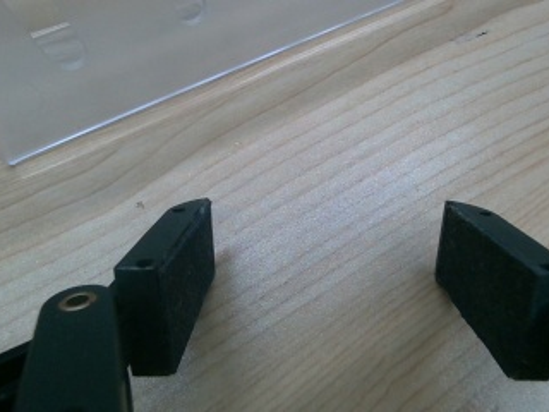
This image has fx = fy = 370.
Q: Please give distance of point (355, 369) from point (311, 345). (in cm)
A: 1.3 centimetres
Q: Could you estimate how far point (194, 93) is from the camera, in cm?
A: 14.2 centimetres
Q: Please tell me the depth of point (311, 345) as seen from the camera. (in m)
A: 0.100 metres
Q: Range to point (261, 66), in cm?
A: 14.8 centimetres
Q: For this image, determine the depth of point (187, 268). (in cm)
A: 7.7 centimetres
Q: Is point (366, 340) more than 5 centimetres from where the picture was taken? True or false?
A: true
